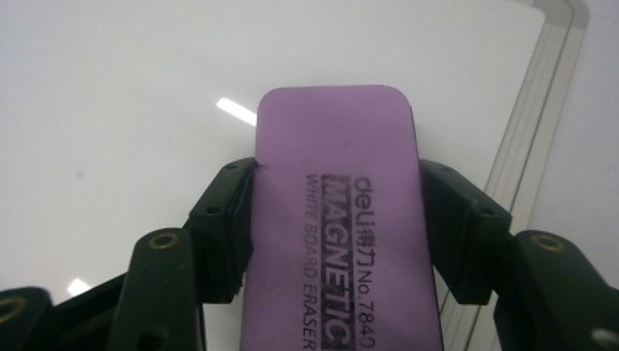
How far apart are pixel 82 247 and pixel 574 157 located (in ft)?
0.66

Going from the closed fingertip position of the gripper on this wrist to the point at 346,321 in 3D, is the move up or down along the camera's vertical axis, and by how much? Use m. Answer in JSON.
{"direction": "down", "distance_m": 0.027}

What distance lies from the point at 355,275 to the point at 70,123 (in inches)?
5.51

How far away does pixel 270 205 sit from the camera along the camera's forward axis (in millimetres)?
92

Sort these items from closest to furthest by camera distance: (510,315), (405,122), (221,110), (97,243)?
1. (510,315)
2. (405,122)
3. (97,243)
4. (221,110)

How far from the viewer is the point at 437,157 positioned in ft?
0.42

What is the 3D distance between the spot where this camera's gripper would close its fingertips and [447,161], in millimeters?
51

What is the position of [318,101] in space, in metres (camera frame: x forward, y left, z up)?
(0.103, -0.004, 0.024)

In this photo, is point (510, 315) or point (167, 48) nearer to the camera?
point (510, 315)

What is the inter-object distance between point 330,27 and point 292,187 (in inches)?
3.98

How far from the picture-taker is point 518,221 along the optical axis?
0.380ft

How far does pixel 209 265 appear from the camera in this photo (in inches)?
2.85

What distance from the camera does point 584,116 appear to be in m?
0.14

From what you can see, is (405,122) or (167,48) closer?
(405,122)

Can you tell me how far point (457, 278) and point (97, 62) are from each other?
17.8 centimetres

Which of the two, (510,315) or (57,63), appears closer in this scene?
(510,315)

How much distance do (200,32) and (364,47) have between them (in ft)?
0.27

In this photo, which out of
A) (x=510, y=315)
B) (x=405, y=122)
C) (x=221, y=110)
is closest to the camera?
(x=510, y=315)

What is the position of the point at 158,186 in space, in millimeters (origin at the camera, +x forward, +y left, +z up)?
(127, 60, -4)

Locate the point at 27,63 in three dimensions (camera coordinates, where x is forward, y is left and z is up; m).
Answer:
(0.154, 0.137, 0.055)

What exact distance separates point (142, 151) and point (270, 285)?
8.8 cm

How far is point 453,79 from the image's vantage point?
141 mm

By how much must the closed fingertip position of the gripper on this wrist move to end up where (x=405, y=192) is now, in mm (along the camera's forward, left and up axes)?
(-23, -18, 4)

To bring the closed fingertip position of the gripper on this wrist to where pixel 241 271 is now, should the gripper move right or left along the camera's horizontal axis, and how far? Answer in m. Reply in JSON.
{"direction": "left", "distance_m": 0.026}

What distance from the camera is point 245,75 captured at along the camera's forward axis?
14.7 cm

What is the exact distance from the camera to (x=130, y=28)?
16.0 cm

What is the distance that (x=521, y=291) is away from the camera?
59 millimetres
